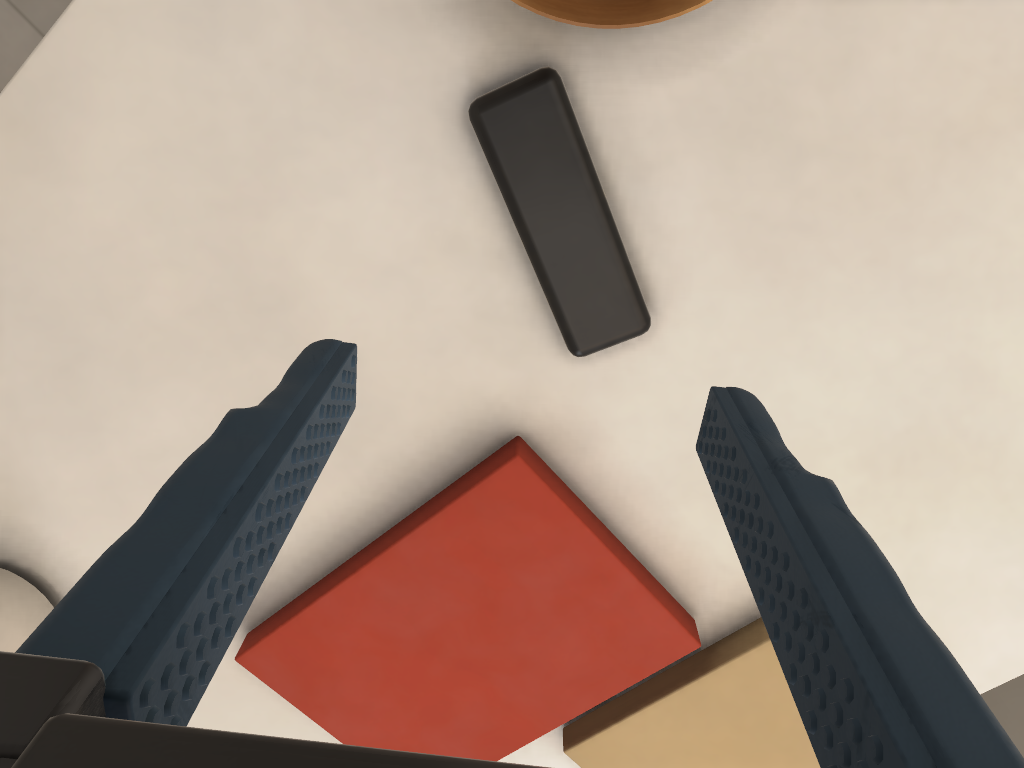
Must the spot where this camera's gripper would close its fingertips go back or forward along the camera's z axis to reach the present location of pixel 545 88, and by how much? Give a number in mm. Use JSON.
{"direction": "forward", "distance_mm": 180}

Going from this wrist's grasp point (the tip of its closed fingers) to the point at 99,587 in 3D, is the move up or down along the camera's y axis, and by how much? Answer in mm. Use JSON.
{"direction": "down", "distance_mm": 21}

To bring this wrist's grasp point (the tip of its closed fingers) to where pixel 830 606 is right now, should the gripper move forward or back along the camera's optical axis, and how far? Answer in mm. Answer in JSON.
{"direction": "back", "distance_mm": 70}

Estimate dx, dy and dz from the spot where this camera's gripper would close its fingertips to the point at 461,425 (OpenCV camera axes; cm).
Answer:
(-3.5, 2.3, 27.7)

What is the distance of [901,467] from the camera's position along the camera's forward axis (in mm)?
445

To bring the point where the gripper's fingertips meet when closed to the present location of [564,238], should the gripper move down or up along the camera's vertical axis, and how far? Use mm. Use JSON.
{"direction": "up", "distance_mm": 79}

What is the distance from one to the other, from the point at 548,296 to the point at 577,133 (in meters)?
0.086

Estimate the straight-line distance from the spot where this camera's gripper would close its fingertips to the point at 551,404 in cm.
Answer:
27.0

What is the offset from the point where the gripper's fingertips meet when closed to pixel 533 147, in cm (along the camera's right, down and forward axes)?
(0.7, -12.1, 19.2)

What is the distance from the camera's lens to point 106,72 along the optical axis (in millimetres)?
369

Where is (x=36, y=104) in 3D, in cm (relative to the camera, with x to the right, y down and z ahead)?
(-24.9, -14.6, 37.7)

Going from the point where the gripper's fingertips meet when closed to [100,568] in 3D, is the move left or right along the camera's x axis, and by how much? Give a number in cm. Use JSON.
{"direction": "left", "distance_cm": 5.5}

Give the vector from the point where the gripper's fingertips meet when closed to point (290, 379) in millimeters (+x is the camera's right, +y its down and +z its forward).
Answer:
(-48, -4, -25)

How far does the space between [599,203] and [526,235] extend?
4.1 centimetres

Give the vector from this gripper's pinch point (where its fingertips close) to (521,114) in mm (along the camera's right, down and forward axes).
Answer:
(0, -135, 186)

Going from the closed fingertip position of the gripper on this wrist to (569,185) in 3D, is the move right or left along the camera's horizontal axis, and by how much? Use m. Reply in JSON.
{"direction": "right", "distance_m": 0.025}

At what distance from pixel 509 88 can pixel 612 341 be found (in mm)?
143

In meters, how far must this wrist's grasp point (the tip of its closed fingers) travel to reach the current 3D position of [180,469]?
0.081

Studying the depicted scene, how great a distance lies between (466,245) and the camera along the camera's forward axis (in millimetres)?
398

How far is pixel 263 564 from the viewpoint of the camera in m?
0.111
